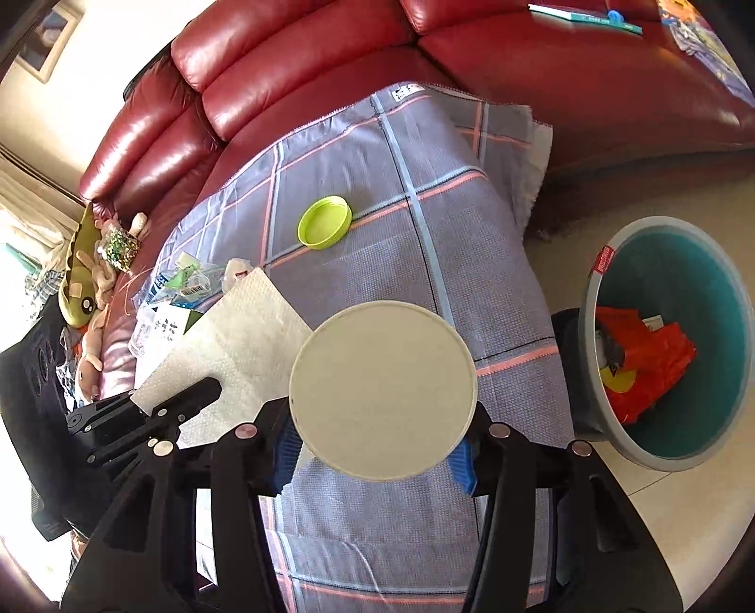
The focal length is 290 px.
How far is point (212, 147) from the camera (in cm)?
79.1
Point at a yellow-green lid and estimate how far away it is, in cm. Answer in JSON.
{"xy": [326, 220], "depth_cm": 27.0}
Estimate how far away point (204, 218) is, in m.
0.436
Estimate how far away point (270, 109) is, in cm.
66.2
